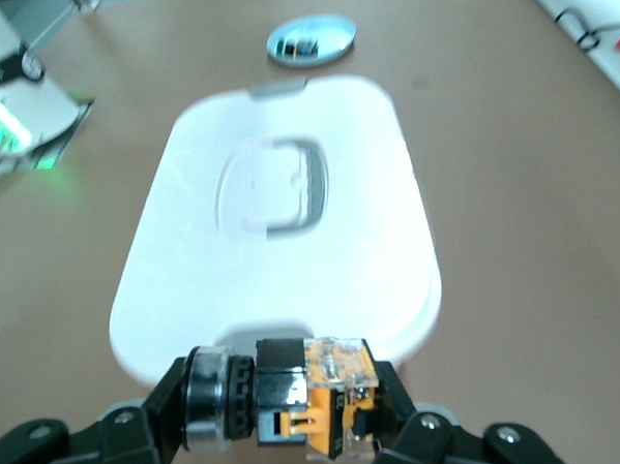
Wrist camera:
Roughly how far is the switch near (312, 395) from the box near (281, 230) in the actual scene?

175 mm

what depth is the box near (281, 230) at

295 mm

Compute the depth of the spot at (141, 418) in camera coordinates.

115 mm

